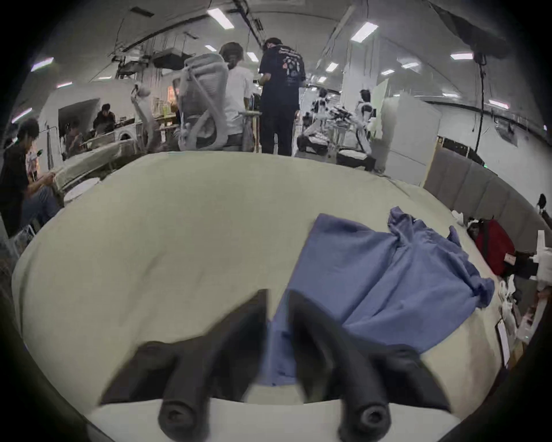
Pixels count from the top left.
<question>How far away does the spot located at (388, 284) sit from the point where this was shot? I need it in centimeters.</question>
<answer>Around 22.5 centimeters.</answer>
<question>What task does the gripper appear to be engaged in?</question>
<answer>Handling or folding a cloth</answer>
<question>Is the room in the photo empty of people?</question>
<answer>No</answer>
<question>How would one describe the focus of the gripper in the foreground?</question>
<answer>The gripper's fingers are blurred and out of focus.</answer>
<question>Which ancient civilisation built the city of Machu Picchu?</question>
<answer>The Inca civilisation</answer>
